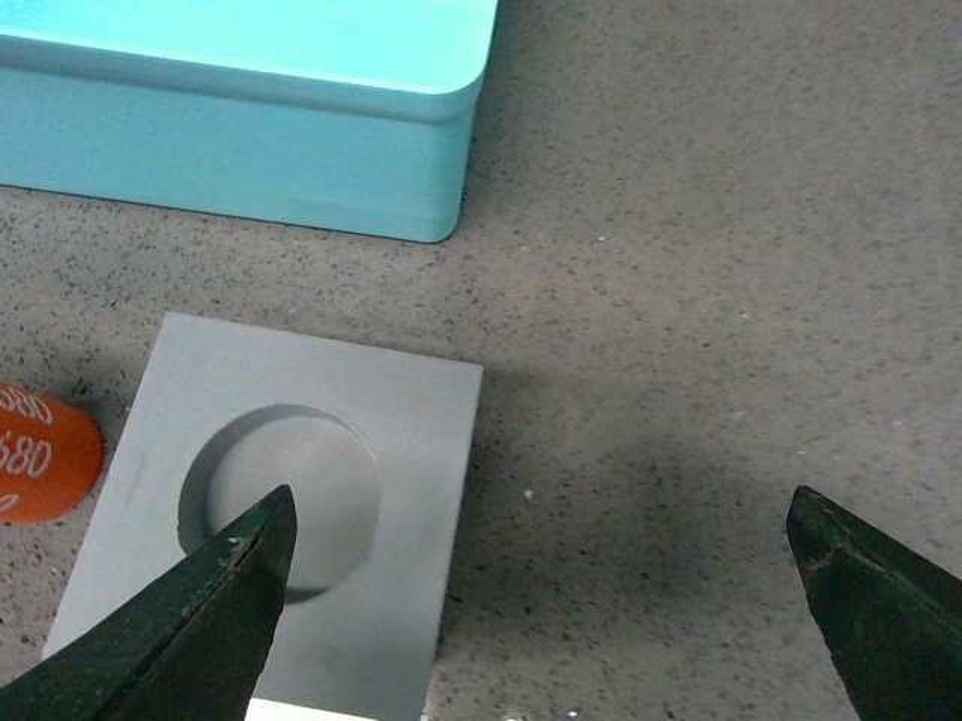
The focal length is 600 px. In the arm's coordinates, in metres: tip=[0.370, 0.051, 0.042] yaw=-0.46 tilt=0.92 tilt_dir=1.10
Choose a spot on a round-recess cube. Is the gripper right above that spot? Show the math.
Round-recess cube: pixel (334, 496)
Going straight down, the gripper lands at: (495, 563)
Offset right in the image ≈ -0.046 m
Offset up in the image ≈ 0.011 m
Image right, in the arm's axes = (cos(yaw), sin(yaw)) = (cos(-0.46), sin(-0.46)) = (0.896, -0.444)
Image up, in the arm's axes = (-sin(yaw), cos(yaw)) = (0.444, 0.896)
Move = offset right × image right + offset up × image up = -0.046 × (0.896, -0.444) + 0.011 × (0.444, 0.896) = (-0.036, 0.030) m
Goal = tip + move = (0.370, 0.051) + (-0.036, 0.030) = (0.334, 0.081) m
Length of the move = √((-0.036)² + 0.030²) = 0.047 m
Lined up (within 0.02 m)? 0.047 ≥ 0.02, so no
